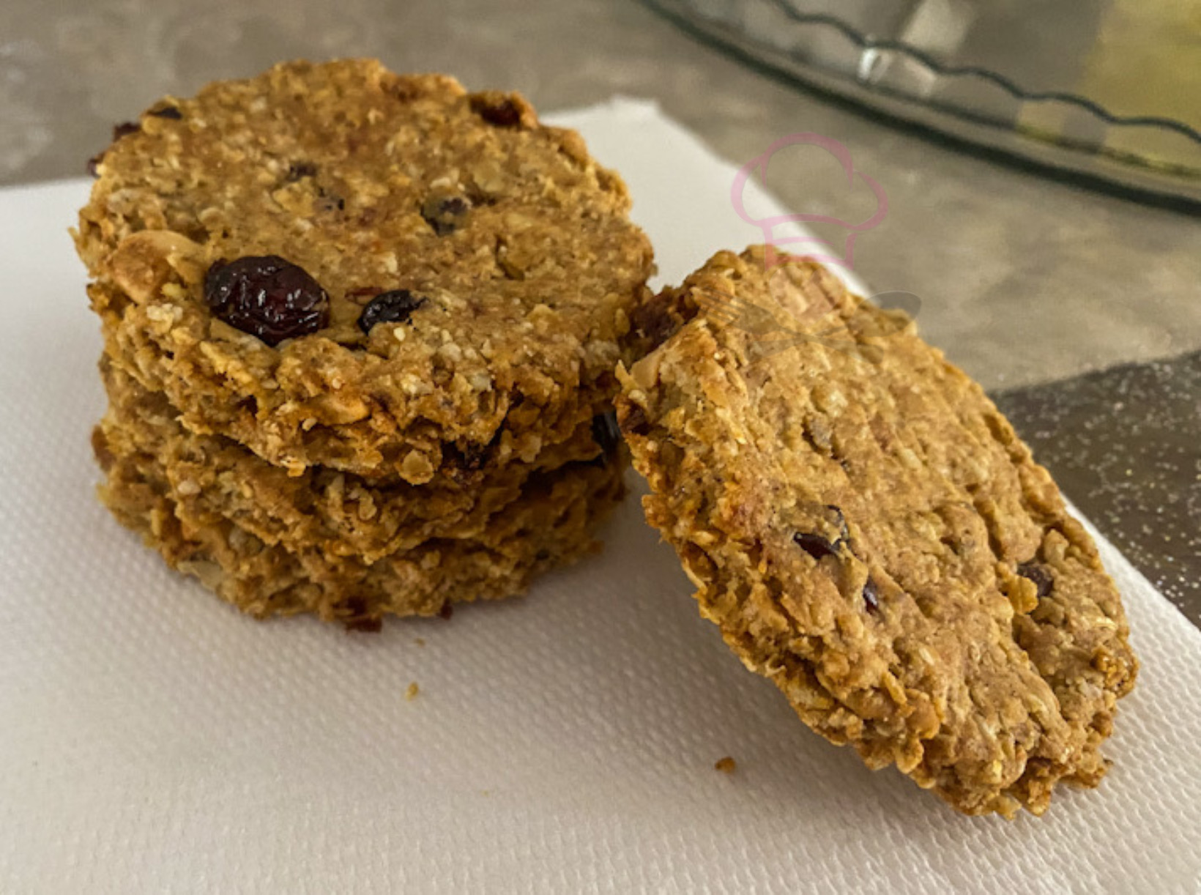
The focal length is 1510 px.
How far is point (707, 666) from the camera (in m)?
0.18
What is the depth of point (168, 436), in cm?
16.9
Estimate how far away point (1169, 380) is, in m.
0.21
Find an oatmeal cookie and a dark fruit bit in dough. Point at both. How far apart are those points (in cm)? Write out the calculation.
Oatmeal cookie: at (364, 266), depth ≈ 17.0 cm
Dark fruit bit in dough: at (266, 298), depth ≈ 15.9 cm
Gap in the image plane ≈ 1.0 cm
Depth gap = 17.0 - 15.9 = 1.1 cm
Straight-line distance = √(gap in the image plane² + depth gap²) = √(1.0² + 1.1²) = 1.5 cm
